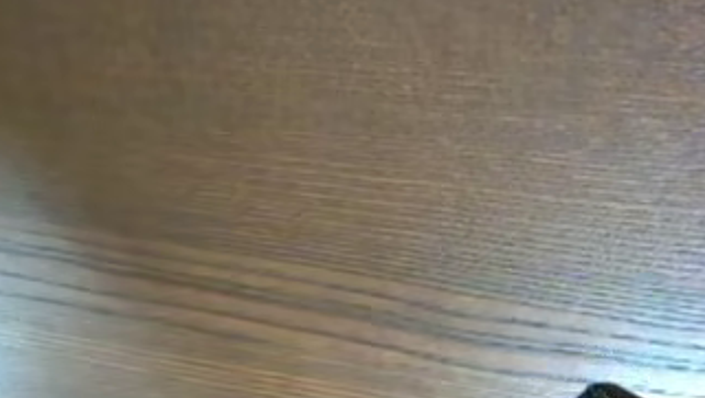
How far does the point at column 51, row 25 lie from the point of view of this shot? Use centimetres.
27.7 cm
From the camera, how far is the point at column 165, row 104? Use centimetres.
27.8 cm
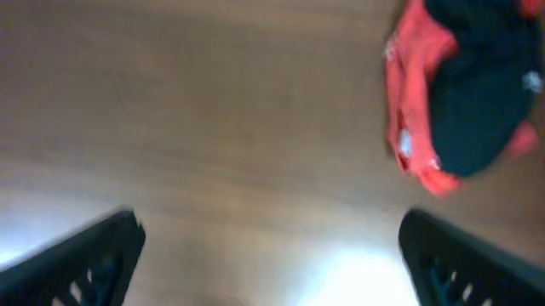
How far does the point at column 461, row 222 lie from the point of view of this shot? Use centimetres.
45.3 cm
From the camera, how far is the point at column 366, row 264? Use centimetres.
45.2 cm
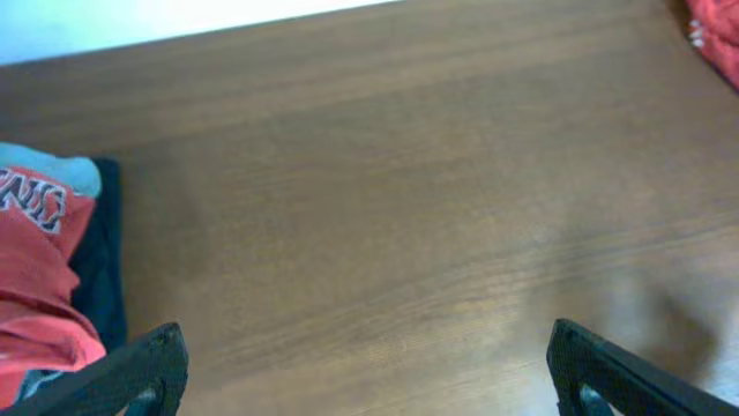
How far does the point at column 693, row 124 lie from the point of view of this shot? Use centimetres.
47.3 cm
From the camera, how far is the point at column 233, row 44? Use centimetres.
48.2 cm
